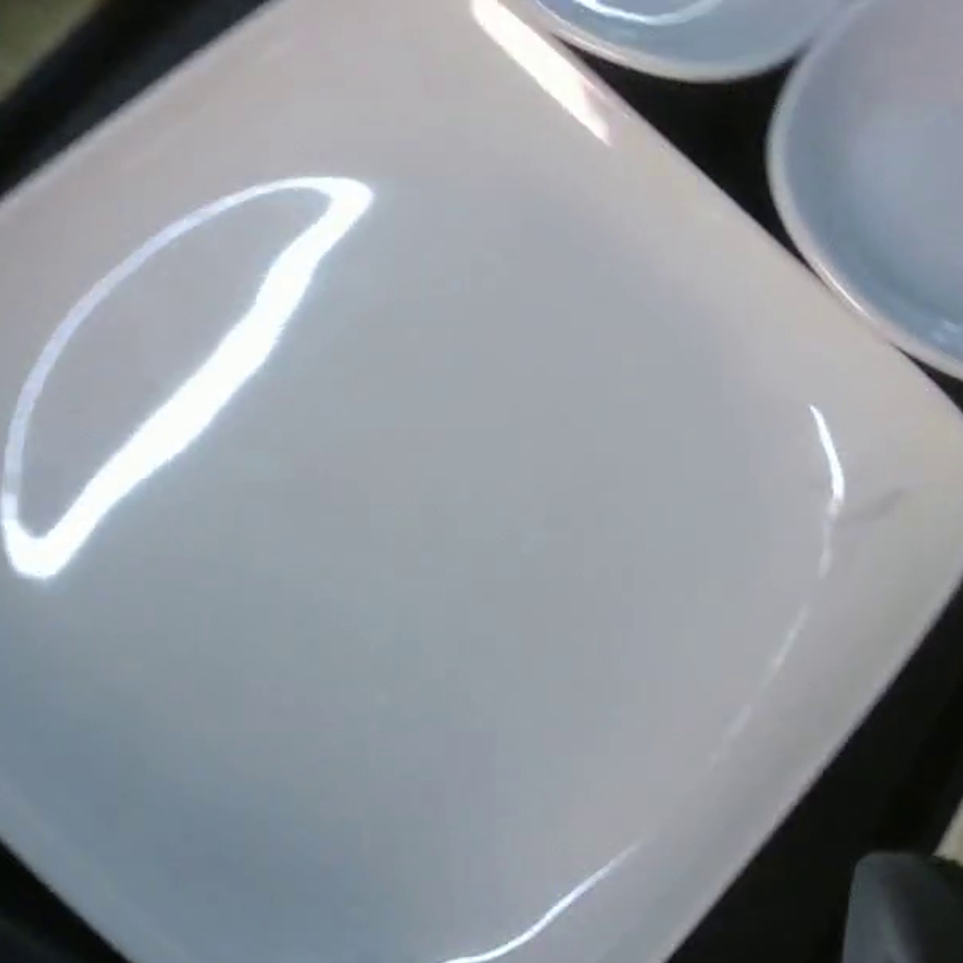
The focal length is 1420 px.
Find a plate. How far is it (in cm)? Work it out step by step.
Position in the image: (367, 513)
Edges: (6, 197), (743, 864)
Size in the image = √((743 − 6)² + (864 − 197)²) = 994 px
True size ≈ 23.8 cm
Depth = focal length × true size ÷ size in the image = 1420 × 23.8 ÷ 994 = 34.0 cm
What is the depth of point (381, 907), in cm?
32.3
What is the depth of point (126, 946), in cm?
30.2
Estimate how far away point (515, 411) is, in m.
0.361
